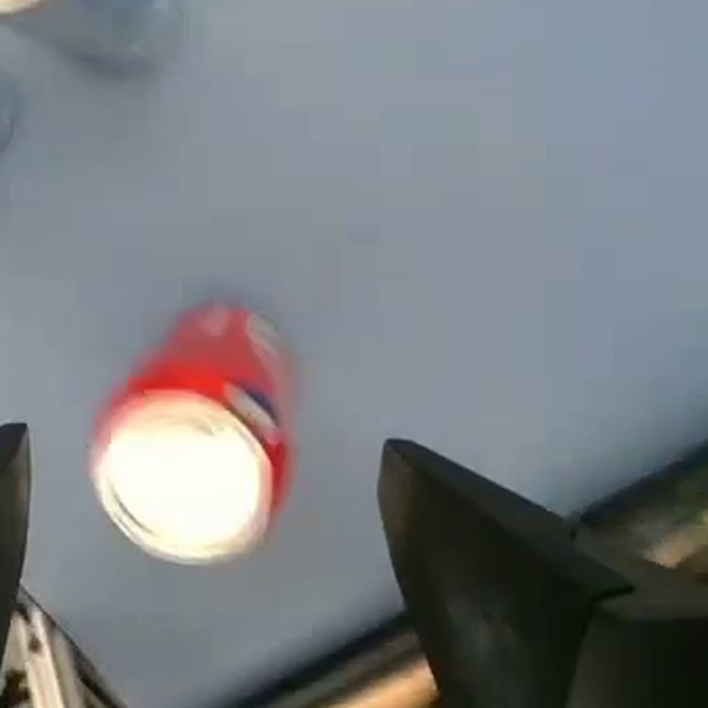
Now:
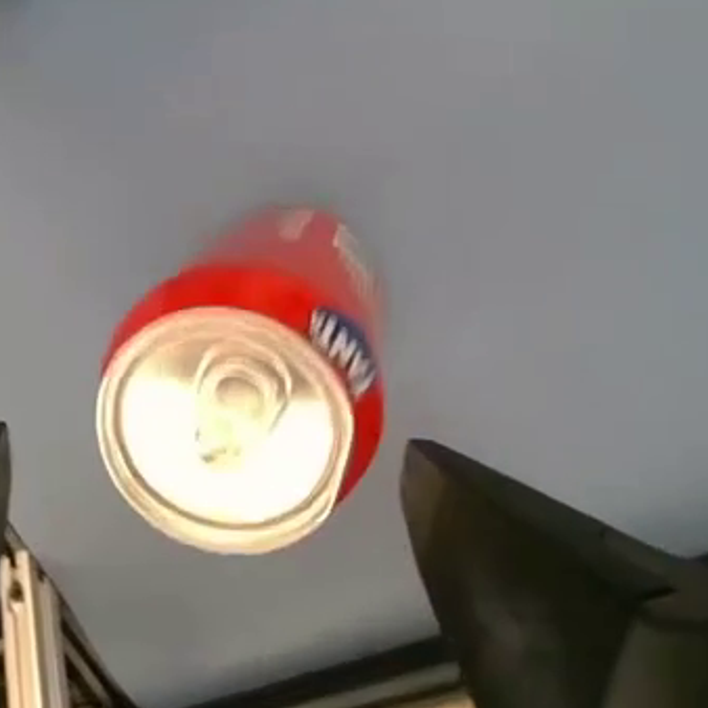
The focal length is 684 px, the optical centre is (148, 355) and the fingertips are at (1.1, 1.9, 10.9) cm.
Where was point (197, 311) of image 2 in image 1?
[154, 396]
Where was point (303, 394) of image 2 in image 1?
[234, 450]
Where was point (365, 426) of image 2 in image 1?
[280, 466]
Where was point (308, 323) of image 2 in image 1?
[231, 400]
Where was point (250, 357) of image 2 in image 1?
[193, 428]
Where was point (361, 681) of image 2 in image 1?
[329, 671]
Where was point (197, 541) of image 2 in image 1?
[174, 557]
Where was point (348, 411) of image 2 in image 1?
[266, 459]
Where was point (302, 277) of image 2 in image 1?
[225, 363]
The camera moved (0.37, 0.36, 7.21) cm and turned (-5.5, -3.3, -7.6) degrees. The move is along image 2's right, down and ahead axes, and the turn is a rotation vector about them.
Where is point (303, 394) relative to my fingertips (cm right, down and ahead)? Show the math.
Match in image 1: (234, 450)
Lens distortion: small
Corrected for the turn = (234, 450) rotated by (5.5, 3.3, 7.6) degrees = (264, 398)
Disparity in x = 264 - 303 = -39 px
Pixels from centre = 264 - 148 = 116 px
Depth = (focal length * move right - pixels from centre * move ahead) / disparity = (684 * 0.37 - 116 * 7.21) / (-39) = (253.08 - 836.36) / (-39) = -583.28 / (-39) = 15.0 cm
Right of the camera = (x - centre x) * depth / focal length = (303 - 148) * 15.0 / 684 = 3.4 cm
Down from the camera = (y - centre y) * depth / focal length = (394 - 355) * 15.0 / 684 = 0.9 cm
Offset = (right, down, depth) - fingertips = (3.4, 0.9, 15.0) - (1.1, 1.9, 10.9) = (2.3, -1.0, 4.1) cm
Between the fingers? no
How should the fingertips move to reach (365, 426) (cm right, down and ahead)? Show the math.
Match in image 1: (280, 466)
Lens distortion: small
Corrected for the turn = (280, 466) rotated by (5.5, 3.3, 7.6) degrees = (308, 420)
Disparity in x = 308 - 365 = -57 px
Pixels from centre = 308 - 148 = 160 px
Depth = (focal length * move right - pixels from centre * move ahead) / disparity = (684 * 0.37 - 160 * 7.21) / (-57) = (253.08 - 1153.6) / (-57) = -900.52 / (-57) = 15.8 cm
Right of the camera = (x - centre x) * depth / focal length = (365 - 148) * 15.8 / 684 = 5.0 cm
Down from the camera = (y - centre y) * depth / focal length = (426 - 355) * 15.8 / 684 = 1.6 cm
Offset = (right, down, depth) - fingertips = (5.0, 1.6, 15.8) - (1.1, 1.9, 10.9) = (3.9, -0.3, 4.9) cm
Between the fingers? no
